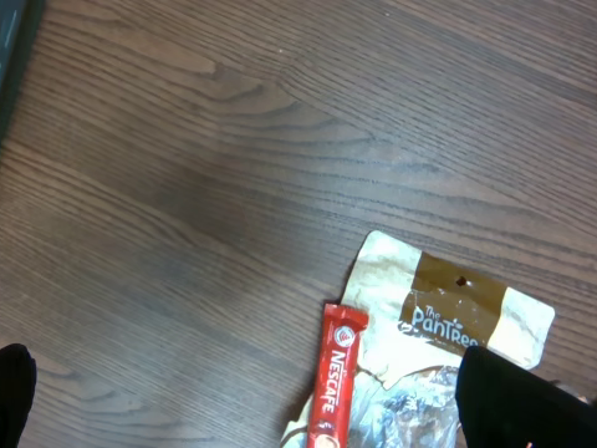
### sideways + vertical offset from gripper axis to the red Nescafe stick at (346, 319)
You'd move 8.0 cm to the right and 12.8 cm down.

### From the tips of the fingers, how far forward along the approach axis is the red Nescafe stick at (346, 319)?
Looks like 17.4 cm.

